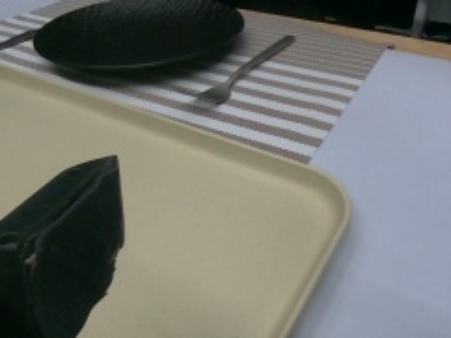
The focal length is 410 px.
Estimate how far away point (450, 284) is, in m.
0.190
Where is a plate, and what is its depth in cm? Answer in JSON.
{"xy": [138, 30], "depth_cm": 44.2}
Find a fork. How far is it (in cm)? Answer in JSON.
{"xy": [217, 96], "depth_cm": 33.5}
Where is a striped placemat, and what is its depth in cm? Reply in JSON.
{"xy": [282, 111], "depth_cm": 31.7}
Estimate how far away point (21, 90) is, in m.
0.345
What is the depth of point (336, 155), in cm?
27.1
